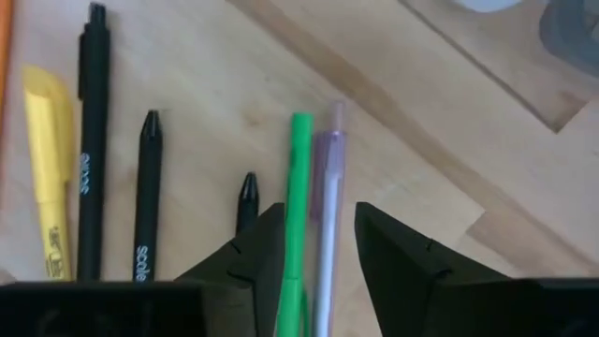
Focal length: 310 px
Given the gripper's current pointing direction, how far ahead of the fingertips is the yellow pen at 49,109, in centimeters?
4 centimeters.
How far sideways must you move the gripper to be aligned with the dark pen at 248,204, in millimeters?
32 millimeters to the left.
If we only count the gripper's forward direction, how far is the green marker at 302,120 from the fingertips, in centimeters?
4 centimeters.
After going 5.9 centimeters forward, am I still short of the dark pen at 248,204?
No.
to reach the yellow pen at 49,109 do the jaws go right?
No.
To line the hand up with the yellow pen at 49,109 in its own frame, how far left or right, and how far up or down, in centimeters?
You'd move 12 centimeters to the left and 3 centimeters up.
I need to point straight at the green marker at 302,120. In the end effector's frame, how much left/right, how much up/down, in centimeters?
1 centimeter to the left; 3 centimeters up.
